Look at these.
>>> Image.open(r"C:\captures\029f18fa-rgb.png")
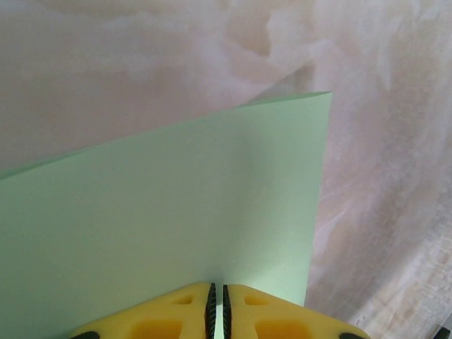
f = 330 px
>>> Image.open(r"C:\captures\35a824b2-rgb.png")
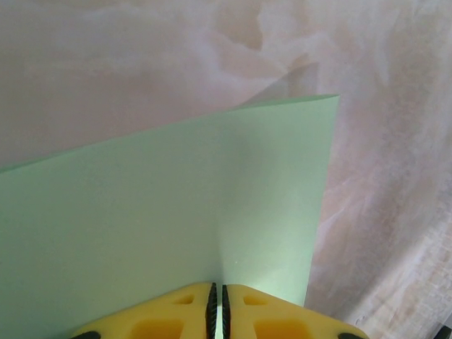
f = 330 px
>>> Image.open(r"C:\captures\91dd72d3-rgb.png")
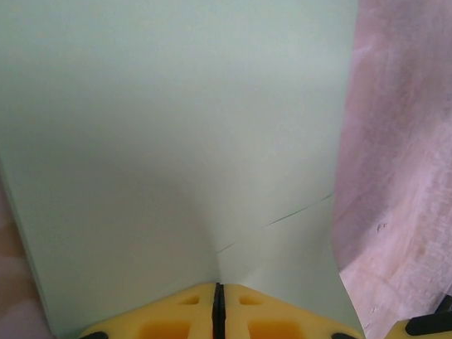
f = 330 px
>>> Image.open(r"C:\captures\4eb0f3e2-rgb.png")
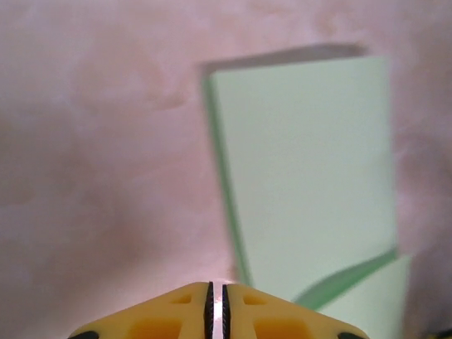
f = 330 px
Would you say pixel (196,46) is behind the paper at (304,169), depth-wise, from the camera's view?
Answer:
no
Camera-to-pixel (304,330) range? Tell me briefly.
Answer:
In camera coordinates, pixel (304,330) has a depth of 2.6in.
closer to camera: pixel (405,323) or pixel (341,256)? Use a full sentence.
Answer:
Between pixel (405,323) and pixel (341,256), the lens is nearest to pixel (341,256).
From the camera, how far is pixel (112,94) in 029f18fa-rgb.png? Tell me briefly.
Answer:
The scene depth at pixel (112,94) in 029f18fa-rgb.png is 2.3in.
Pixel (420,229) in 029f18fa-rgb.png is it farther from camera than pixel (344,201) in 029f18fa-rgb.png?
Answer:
yes
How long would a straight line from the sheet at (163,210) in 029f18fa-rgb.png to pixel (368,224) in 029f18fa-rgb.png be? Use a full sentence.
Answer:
The distance separating the sheet at (163,210) in 029f18fa-rgb.png and pixel (368,224) in 029f18fa-rgb.png is roughly 4.6in.
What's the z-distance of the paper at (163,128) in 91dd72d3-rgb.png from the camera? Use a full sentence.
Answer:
From where the picture was taken, the paper at (163,128) in 91dd72d3-rgb.png is about 2.7in away.
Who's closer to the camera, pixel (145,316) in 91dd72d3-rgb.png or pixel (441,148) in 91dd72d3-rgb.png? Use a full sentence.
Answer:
The nearer to the camera, of pixel (145,316) in 91dd72d3-rgb.png and pixel (441,148) in 91dd72d3-rgb.png, is pixel (145,316) in 91dd72d3-rgb.png.
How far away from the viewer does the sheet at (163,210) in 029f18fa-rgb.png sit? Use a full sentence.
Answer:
Seen from the camera, the sheet at (163,210) in 029f18fa-rgb.png lies at a depth of 2.8in.
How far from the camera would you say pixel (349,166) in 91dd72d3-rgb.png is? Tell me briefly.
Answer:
The camera sees pixel (349,166) in 91dd72d3-rgb.png at a depth of 5.3in.
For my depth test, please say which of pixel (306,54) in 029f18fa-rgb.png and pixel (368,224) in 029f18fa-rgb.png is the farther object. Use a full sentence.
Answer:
Of pixel (306,54) in 029f18fa-rgb.png and pixel (368,224) in 029f18fa-rgb.png, the more remote from the camera is pixel (368,224) in 029f18fa-rgb.png.
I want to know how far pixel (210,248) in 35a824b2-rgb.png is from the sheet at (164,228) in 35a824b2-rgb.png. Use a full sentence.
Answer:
The actual distance between pixel (210,248) in 35a824b2-rgb.png and the sheet at (164,228) in 35a824b2-rgb.png is close to 0.7in.
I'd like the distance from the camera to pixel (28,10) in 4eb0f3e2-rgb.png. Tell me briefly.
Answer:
The range from the camera to pixel (28,10) in 4eb0f3e2-rgb.png is 3.6in.
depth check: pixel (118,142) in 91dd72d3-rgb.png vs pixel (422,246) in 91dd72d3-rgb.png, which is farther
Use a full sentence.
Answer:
Of pixel (118,142) in 91dd72d3-rgb.png and pixel (422,246) in 91dd72d3-rgb.png, the more distant from the viewpoint is pixel (422,246) in 91dd72d3-rgb.png.
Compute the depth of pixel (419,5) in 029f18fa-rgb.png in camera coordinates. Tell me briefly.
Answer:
Pixel (419,5) in 029f18fa-rgb.png appears at a camera distance of 4.7in.
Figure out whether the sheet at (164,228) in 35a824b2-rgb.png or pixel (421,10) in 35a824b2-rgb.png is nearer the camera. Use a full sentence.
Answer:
Comparing pixel (421,10) in 35a824b2-rgb.png with the sheet at (164,228) in 35a824b2-rgb.png, the nearer to the camera is the sheet at (164,228) in 35a824b2-rgb.png.
